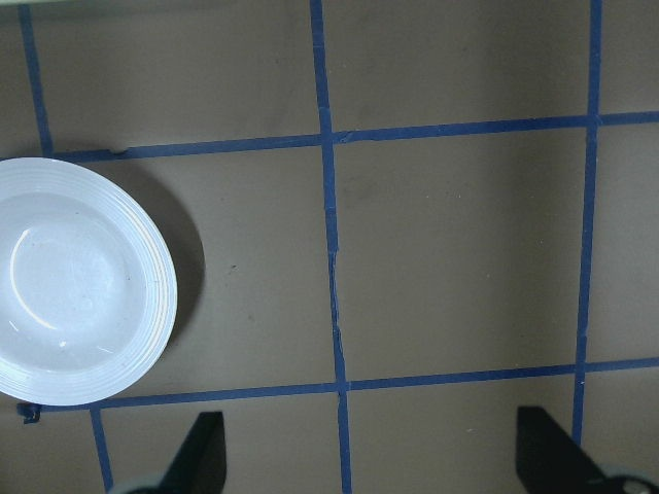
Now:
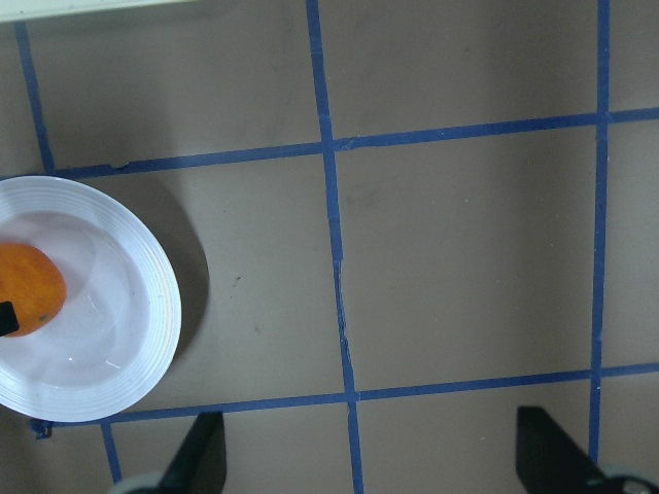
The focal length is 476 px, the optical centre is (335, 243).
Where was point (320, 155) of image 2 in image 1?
[319, 147]
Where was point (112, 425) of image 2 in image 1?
[102, 410]
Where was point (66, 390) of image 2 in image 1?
[57, 374]
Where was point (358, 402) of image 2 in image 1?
[349, 392]
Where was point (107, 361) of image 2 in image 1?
[99, 346]
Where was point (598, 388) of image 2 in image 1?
[582, 383]
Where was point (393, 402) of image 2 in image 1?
[383, 393]
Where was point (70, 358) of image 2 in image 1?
[62, 342]
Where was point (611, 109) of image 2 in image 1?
[600, 112]
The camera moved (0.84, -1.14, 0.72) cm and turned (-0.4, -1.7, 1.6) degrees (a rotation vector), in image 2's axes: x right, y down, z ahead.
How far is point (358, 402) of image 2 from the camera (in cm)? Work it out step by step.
In image 1: (349, 392)
Lens distortion: small
With the camera's turn undone = (349, 392) rotated by (0.4, 1.7, -1.6) degrees = (367, 388)
Disparity in y = 388 - 402 = -14 px
Pixels from centre = 388 - 243 = 145 px
Depth = (focal length · move down - pixels from centre · move ahead) / disparity = (476 · (-1.14) - 145 · 0.72) / (-14) = (-542.64 - 104.4) / (-14) = -647.04 / (-14) = 46.2 cm
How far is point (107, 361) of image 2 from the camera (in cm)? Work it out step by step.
In image 1: (99, 346)
Lens distortion: small
With the camera's turn undone = (99, 346) rotated by (0.4, 1.7, -1.6) degrees = (120, 347)
Disparity in y = 347 - 361 = -14 px
Pixels from centre = 347 - 243 = 104 px
Depth = (focal length · move down - pixels from centre · move ahead) / disparity = (476 · (-1.14) - 104 · 0.72) / (-14) = (-542.64 - 74.88) / (-14) = -617.52 / (-14) = 44.1 cm
